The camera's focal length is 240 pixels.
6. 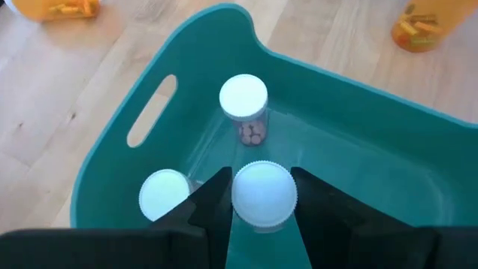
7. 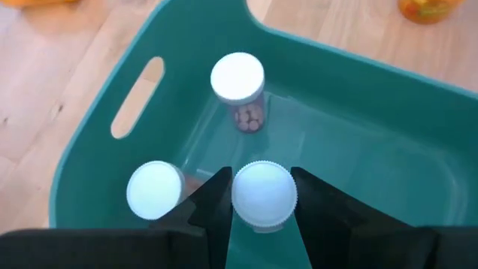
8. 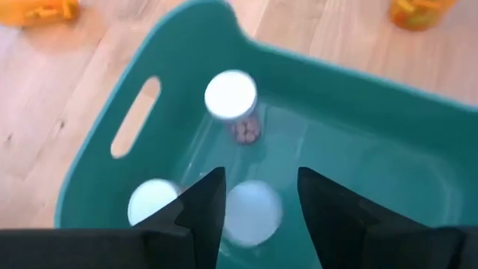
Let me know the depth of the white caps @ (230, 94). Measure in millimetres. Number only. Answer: 122
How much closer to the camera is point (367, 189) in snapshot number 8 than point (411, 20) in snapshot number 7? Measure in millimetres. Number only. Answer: 25
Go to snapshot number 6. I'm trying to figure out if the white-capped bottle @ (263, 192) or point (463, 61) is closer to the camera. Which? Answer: white-capped bottle @ (263, 192)
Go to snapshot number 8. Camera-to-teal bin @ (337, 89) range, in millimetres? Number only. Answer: 146
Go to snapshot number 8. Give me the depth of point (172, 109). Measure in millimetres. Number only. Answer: 154
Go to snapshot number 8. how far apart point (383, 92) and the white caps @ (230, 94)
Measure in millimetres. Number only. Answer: 83
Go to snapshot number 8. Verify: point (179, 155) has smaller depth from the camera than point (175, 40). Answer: nope
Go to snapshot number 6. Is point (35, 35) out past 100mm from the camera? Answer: yep
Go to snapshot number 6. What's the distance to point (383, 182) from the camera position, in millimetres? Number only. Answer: 167
